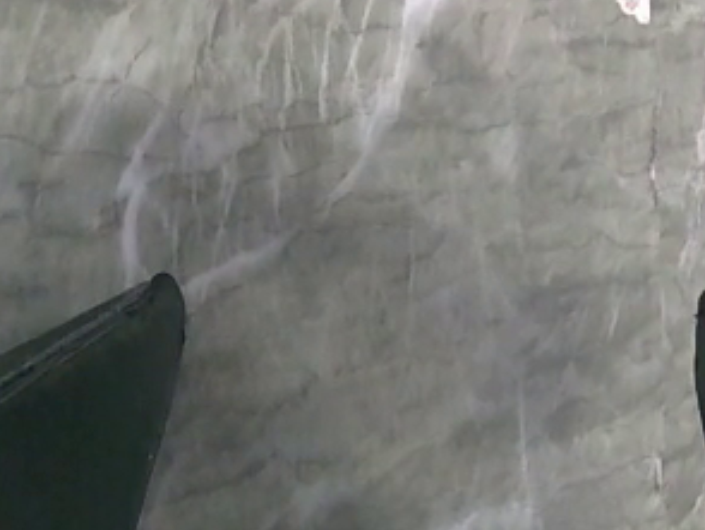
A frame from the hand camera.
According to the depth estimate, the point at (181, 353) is 15.8 centimeters from the camera.
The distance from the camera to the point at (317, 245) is 16.9 centimeters.
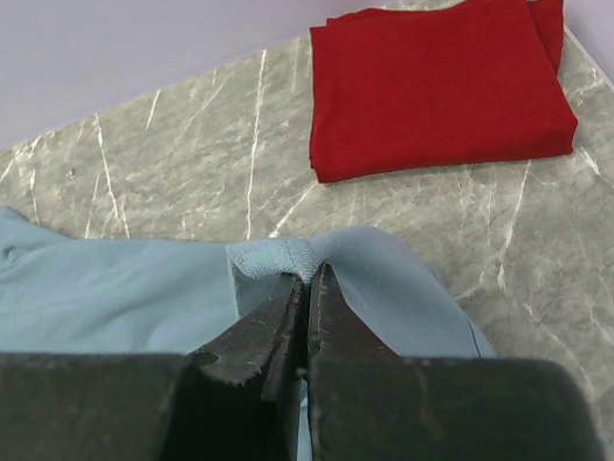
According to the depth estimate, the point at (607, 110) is 42.7 centimeters from the camera.
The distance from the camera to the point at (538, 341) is 35.9 centimeters.
